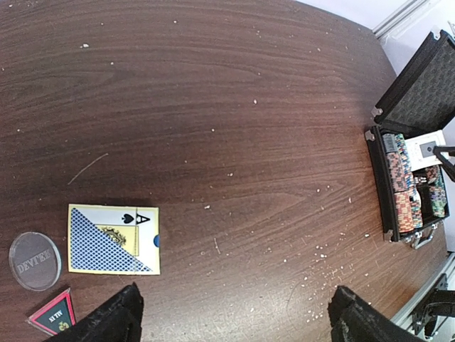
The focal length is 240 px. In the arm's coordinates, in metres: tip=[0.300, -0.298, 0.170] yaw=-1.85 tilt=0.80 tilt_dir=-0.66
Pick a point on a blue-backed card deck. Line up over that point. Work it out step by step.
Blue-backed card deck: at (112, 240)
Going straight down, the gripper lands at: (181, 270)
Gap right in the picture ~ -0.071 m
Gap up in the picture ~ 0.025 m
Picture right, in the arm's axes = (cos(yaw), sin(yaw)) = (cos(-1.85), sin(-1.85)) = (-0.276, -0.961)
Picture up, in the arm's axes = (-sin(yaw), cos(yaw)) = (0.961, -0.276)
Move = gap right * picture right + gap up * picture up = -0.071 * (-0.276, -0.961) + 0.025 * (0.961, -0.276) = (0.044, 0.061) m
Target = tip + move = (0.300, -0.298) + (0.044, 0.061) = (0.344, -0.237) m
Length of the move = sqrt(0.044**2 + 0.061**2) = 0.075 m
Lined up to begin with (within 0.02 m)? 0.075 >= 0.02, so no
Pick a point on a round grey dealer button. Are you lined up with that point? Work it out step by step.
Round grey dealer button: at (35, 260)
Going straight down, the gripper lands at: (181, 270)
Gap right in the picture ~ -0.158 m
Gap up in the picture ~ -0.007 m, ignoring height (the point only appears above the landing spot because of the viewpoint)
Picture right, in the arm's axes = (cos(yaw), sin(yaw)) = (cos(-1.85), sin(-1.85)) = (-0.276, -0.961)
Picture up, in the arm's axes = (-sin(yaw), cos(yaw)) = (0.961, -0.276)
Move = gap right * picture right + gap up * picture up = -0.158 * (-0.276, -0.961) + (-0.007) * (0.961, -0.276) = (0.037, 0.154) m
Target = tip + move = (0.300, -0.298) + (0.037, 0.154) = (0.337, -0.144) m
Length of the move = sqrt(0.037**2 + 0.154**2) = 0.158 m
Lined up (within 0.02 m)? 0.158 >= 0.02, so no
